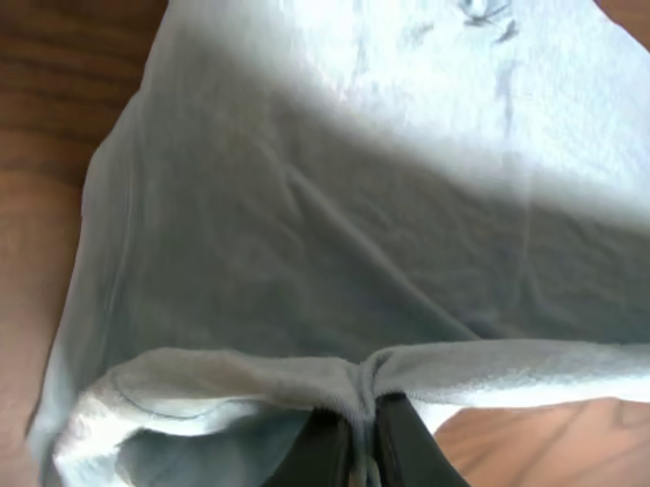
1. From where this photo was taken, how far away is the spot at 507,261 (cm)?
27.8 cm
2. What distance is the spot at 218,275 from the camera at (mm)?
200 mm
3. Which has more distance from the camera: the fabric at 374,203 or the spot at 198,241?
The fabric at 374,203
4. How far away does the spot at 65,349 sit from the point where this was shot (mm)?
178 mm
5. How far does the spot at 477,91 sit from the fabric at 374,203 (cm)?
9.9 cm
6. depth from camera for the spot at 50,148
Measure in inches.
6.9 in
